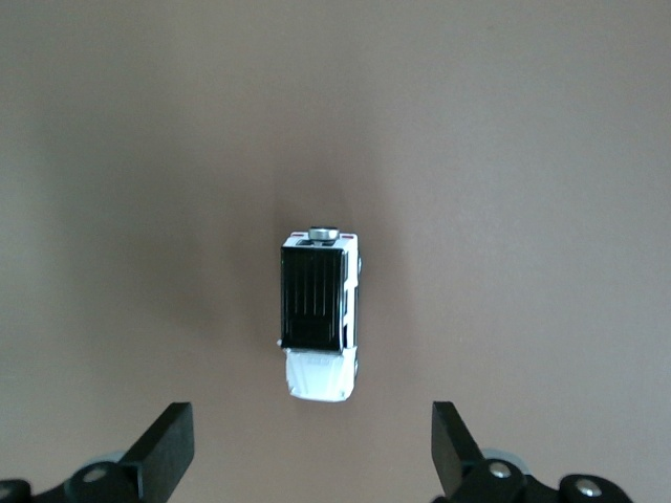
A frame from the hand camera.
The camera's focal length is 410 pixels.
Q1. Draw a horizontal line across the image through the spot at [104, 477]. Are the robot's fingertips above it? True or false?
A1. True

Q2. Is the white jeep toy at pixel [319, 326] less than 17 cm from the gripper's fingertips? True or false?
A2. True

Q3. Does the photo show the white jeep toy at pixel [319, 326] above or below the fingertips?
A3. Above

